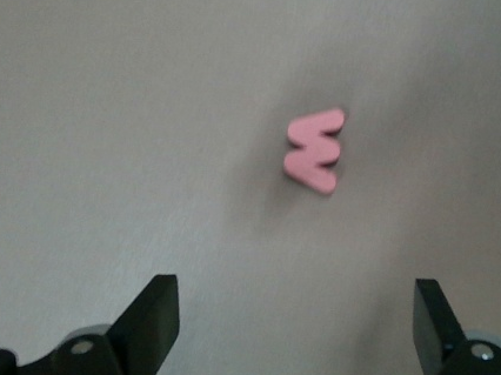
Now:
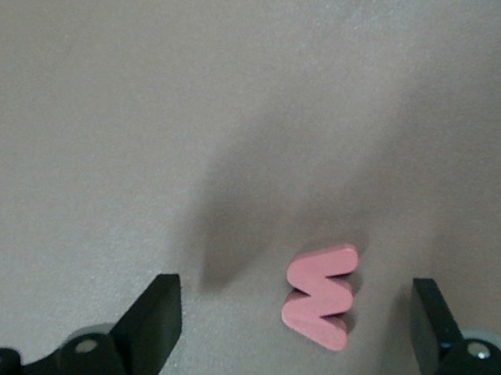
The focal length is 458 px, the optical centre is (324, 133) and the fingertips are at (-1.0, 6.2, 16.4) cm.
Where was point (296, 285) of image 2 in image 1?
[295, 141]
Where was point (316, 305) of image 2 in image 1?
[311, 157]
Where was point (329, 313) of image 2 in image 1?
[322, 163]
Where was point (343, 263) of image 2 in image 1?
[333, 123]
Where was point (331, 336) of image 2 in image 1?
[323, 183]
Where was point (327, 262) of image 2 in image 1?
[320, 123]
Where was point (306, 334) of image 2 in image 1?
[302, 181]
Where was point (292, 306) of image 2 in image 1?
[291, 158]
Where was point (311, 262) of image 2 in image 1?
[306, 123]
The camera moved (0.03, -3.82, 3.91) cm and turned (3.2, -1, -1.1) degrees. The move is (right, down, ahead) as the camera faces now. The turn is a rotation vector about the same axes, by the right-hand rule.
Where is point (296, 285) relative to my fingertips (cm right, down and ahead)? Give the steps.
In image 1: (295, 141)
Lens distortion: small
Without the rotation = (295, 141) rotated by (-3.2, 1, 1.1) degrees = (303, 166)
Shift in y = 166 - 285 = -119 px
Pixels from centre = 166 - 133 = 33 px
Depth = (focal length * move down - pixels from centre * move ahead) / shift = (458 * (-3.82) - 33 * 3.91) / (-119) = (-1749.56 - 129.03) / (-119) = -1878.59 / (-119) = 15.8 cm
Right of the camera = (x - centre x) * depth / focal length = (296 - 324) * 15.8 / 458 = -1.0 cm
Down from the camera = (y - centre y) * depth / focal length = (285 - 133) * 15.8 / 458 = 5.2 cm
Offset = (right, down, depth) - fingertips = (-1.0, 5.2, 15.8) - (-1.0, 6.2, 16.4) = (0.0, -1.0, -0.6) cm
Would the fingertips close on that exact spot? yes
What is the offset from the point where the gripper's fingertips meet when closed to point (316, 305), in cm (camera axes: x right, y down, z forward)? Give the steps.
In image 1: (311, 157)
Lens distortion: small
Without the rotation = (311, 157) rotated by (-3.2, 1, 1.1) degrees = (318, 183)
Shift in y = 183 - 305 = -122 px
Pixels from centre = 183 - 133 = 50 px
Depth = (focal length * move down - pixels from centre * move ahead) / shift = (458 * (-3.82) - 50 * 3.91) / (-122) = (-1749.56 - 195.5) / (-122) = -1945.06 / (-122) = 15.9 cm
Right of the camera = (x - centre x) * depth / focal length = (316 - 324) * 15.9 / 458 = -0.3 cm
Down from the camera = (y - centre y) * depth / focal length = (305 - 133) * 15.9 / 458 = 6.0 cm
Offset = (right, down, depth) - fingertips = (-0.3, 6.0, 15.9) - (-1.0, 6.2, 16.4) = (0.7, -0.2, -0.5) cm
Would the fingertips close on that exact spot? yes
